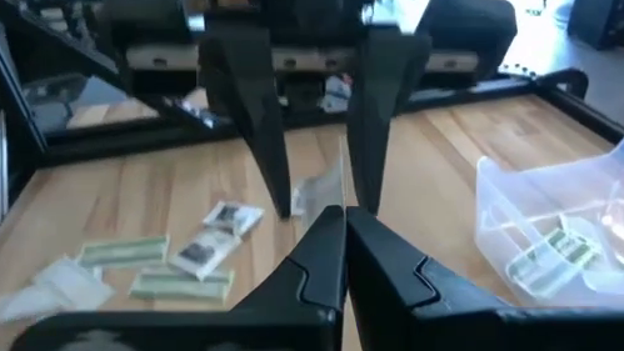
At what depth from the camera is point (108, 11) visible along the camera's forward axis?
0.535 feet

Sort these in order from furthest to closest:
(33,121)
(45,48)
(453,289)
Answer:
(33,121), (45,48), (453,289)

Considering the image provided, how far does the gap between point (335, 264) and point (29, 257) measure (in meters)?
0.438

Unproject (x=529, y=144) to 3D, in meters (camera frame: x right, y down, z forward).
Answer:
(0.274, -0.040, 0.508)

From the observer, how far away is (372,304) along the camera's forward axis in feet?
0.271

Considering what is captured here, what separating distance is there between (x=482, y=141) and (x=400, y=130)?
0.105 m

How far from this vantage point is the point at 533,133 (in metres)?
0.527

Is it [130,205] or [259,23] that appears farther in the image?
[130,205]

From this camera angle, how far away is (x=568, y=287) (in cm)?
31.5

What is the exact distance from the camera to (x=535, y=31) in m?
3.319

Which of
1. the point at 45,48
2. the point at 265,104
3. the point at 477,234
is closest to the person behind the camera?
the point at 265,104

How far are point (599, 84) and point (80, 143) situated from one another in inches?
112.40

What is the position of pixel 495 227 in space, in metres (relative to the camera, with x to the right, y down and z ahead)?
(0.155, 0.044, 0.344)

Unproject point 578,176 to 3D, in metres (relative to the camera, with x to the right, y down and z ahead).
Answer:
(0.255, 0.001, 0.385)

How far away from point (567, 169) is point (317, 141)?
0.952ft

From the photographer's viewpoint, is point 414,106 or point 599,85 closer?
point 414,106

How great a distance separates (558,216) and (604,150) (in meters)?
0.160

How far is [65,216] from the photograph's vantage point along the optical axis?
45.1 cm

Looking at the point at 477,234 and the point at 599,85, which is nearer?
the point at 477,234

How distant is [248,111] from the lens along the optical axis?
0.532 ft

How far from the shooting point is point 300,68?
0.635ft

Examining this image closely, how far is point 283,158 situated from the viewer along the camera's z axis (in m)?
0.159

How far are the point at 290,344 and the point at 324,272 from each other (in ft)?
0.119
